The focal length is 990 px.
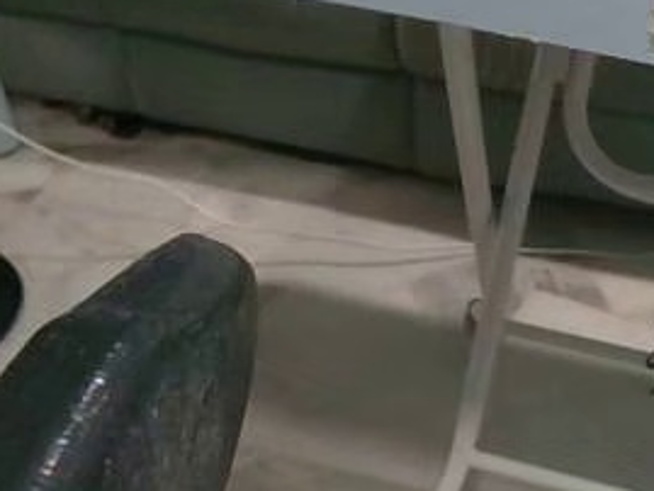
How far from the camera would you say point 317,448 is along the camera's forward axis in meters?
1.166

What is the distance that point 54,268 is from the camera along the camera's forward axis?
1504mm

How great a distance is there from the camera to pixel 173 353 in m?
0.080

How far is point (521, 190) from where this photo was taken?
2.949ft

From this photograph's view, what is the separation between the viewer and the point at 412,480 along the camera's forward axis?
43.75 inches

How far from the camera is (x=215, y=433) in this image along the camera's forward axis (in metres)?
0.088

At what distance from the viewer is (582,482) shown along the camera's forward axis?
917mm

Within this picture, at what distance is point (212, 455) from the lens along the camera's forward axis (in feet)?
0.291
